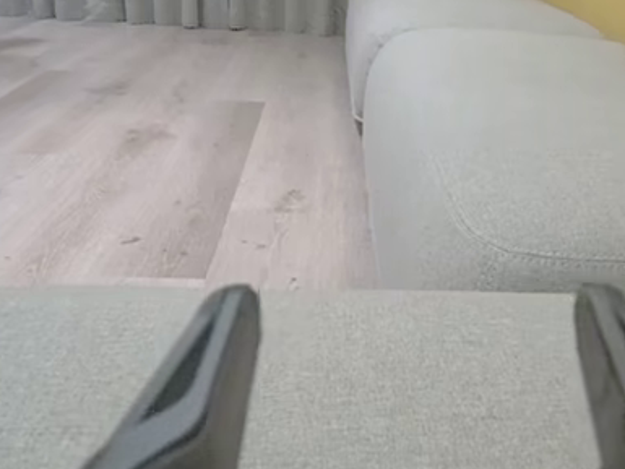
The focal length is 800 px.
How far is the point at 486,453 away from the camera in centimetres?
29.5

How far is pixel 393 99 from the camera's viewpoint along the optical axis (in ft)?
3.83

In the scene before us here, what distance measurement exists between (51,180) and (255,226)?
0.47m

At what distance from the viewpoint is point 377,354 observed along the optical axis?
37.1 centimetres

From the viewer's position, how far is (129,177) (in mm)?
1724

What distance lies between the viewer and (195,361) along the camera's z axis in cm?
9.5

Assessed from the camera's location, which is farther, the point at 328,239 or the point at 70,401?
the point at 328,239

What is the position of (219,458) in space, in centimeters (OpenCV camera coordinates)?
(-0.9, 2.3, 8.4)

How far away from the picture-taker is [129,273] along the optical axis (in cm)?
130.4

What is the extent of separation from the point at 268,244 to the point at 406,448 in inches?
44.97

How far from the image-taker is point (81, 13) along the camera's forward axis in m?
3.66

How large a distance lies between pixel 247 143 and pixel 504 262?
143.4cm

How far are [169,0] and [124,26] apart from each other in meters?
0.25

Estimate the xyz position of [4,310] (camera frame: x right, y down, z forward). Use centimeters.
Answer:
(-16.1, 4.0, 43.9)

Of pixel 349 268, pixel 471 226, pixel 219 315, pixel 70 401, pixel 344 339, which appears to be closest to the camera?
pixel 219 315

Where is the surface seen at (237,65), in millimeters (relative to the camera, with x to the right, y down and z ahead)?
(-256, -596, 2870)

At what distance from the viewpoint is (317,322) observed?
0.41 meters

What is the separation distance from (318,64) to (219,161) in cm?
126.5

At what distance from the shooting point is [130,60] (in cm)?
288.2

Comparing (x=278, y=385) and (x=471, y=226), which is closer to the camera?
(x=278, y=385)

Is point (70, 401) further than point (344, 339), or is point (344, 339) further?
point (344, 339)

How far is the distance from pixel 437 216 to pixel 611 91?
1.449 ft

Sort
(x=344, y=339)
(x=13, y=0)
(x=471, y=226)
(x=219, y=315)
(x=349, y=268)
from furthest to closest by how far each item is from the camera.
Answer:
(x=13, y=0), (x=349, y=268), (x=471, y=226), (x=344, y=339), (x=219, y=315)
